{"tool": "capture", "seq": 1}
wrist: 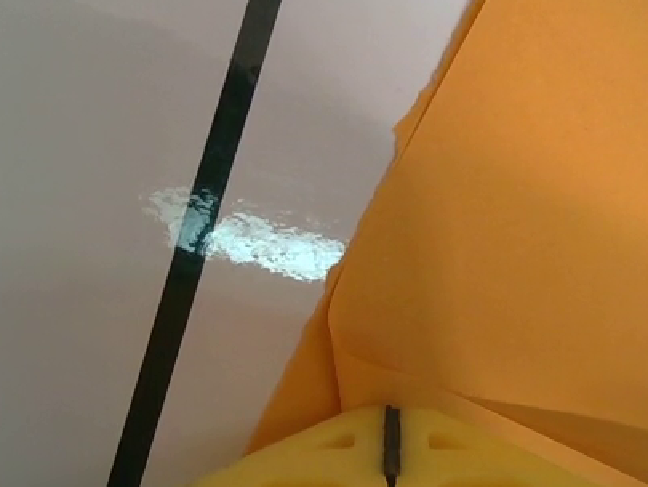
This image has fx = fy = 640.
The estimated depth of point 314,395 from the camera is 3.6 inches.
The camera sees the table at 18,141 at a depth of 2.8 inches.
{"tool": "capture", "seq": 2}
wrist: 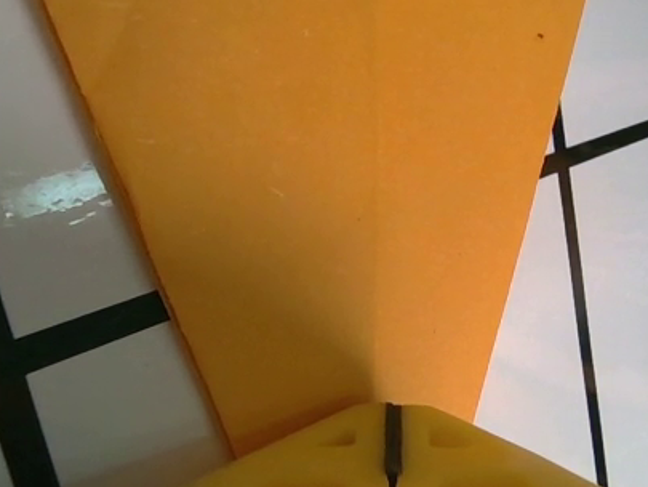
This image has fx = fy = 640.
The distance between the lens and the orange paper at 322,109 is 3.3 inches.
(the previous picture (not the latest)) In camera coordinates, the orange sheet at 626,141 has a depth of 4.1 inches.
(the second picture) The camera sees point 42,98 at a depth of 2.7 inches.
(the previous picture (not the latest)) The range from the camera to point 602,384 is 4.4 inches.
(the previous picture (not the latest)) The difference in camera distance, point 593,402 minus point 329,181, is 1.1 inches.
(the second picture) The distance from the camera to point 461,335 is 4.1 inches.
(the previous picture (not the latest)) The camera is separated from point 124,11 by 2.8 inches.
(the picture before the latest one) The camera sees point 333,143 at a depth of 3.3 inches.
